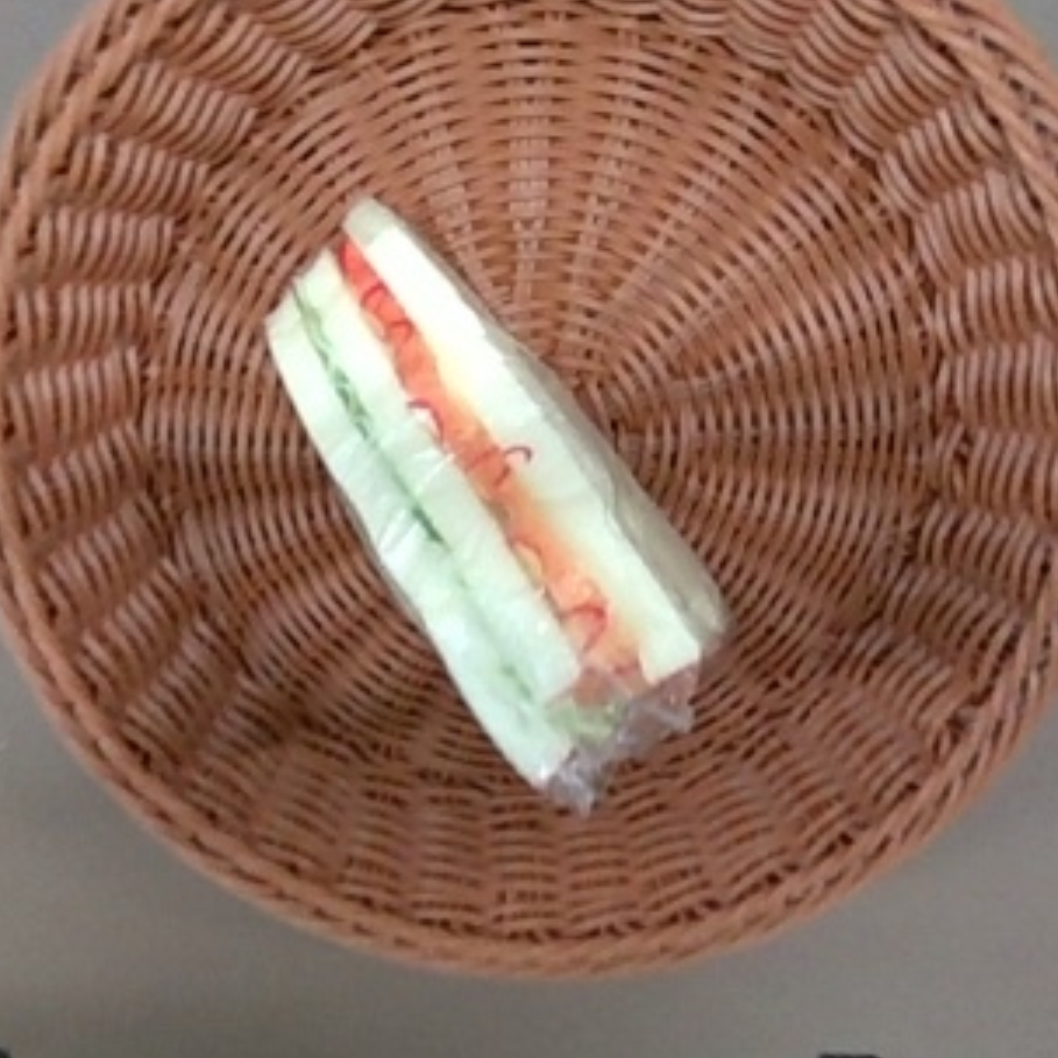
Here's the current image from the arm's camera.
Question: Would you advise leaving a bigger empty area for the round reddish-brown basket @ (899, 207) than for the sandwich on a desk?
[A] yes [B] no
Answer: A

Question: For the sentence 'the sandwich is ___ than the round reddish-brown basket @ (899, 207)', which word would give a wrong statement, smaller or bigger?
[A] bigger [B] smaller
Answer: A

